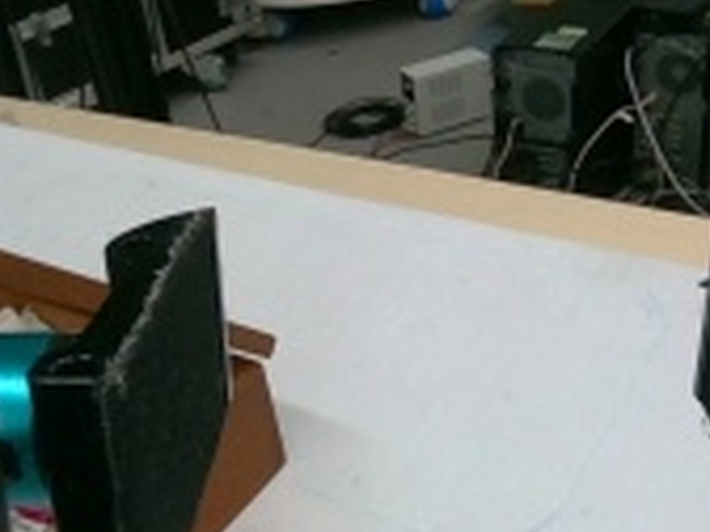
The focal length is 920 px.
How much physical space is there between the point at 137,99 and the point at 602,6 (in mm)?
901

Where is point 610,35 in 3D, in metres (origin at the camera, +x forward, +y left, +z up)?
(1.691, -0.469, 0.420)

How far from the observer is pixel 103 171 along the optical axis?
0.63 meters

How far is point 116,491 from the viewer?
0.246 ft

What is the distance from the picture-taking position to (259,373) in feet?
1.10

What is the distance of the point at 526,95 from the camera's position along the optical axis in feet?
5.57

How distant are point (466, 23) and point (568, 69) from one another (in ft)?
4.33

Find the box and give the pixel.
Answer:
(247, 428)

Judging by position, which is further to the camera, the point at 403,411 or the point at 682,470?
the point at 403,411

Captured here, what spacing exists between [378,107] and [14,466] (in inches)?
91.36

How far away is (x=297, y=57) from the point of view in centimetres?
284.1

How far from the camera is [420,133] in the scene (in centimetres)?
220.0

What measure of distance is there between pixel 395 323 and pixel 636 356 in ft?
0.37

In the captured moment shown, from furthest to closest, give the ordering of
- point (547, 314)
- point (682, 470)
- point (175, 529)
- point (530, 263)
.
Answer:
point (530, 263)
point (547, 314)
point (682, 470)
point (175, 529)

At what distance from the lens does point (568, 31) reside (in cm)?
170.4

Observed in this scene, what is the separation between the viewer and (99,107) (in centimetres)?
163.3

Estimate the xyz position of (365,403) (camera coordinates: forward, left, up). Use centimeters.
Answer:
(38.8, -0.5, -5.9)

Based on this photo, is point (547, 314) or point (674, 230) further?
point (674, 230)
